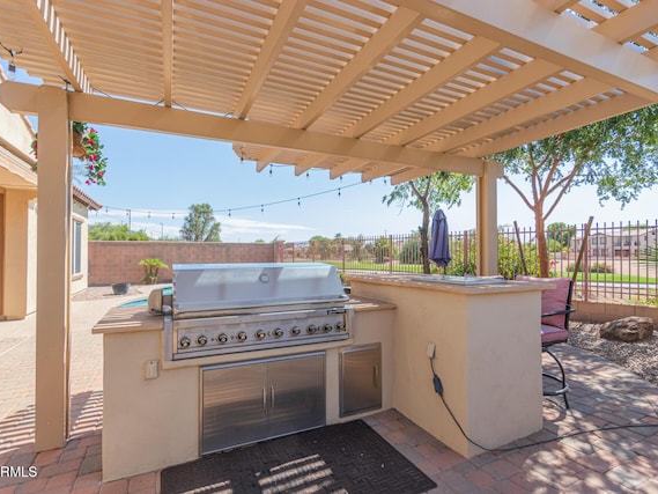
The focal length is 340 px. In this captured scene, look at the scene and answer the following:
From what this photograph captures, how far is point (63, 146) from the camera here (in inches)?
105

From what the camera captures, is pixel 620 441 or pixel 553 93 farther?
pixel 553 93

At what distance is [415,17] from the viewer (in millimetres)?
2050

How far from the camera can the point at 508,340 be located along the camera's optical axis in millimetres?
2679

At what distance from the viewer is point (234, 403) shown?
2.54 m

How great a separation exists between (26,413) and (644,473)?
490 cm

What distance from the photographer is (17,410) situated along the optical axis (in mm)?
3172

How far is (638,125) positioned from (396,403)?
726cm

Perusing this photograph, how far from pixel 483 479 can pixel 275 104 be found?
3602 mm

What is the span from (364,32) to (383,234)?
8067 mm

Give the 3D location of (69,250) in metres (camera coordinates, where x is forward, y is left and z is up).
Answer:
(2.78, 2.11, -0.03)

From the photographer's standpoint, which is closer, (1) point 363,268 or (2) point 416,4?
(2) point 416,4

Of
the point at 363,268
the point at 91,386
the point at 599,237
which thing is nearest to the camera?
the point at 91,386

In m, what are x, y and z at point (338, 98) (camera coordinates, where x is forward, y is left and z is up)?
(3.17, -0.08, 1.36)

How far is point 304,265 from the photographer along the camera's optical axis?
3035 millimetres

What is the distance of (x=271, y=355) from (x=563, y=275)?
23.2 ft

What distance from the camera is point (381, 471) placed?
232 centimetres

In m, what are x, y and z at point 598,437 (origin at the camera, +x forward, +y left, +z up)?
(2.72, -2.10, -1.49)

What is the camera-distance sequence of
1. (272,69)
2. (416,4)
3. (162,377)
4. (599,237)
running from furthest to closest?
(599,237), (272,69), (162,377), (416,4)

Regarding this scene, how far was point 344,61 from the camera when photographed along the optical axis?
2799mm

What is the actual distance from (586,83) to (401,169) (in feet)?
9.01

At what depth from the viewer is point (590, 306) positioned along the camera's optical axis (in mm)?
6490

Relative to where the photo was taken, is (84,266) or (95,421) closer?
(95,421)
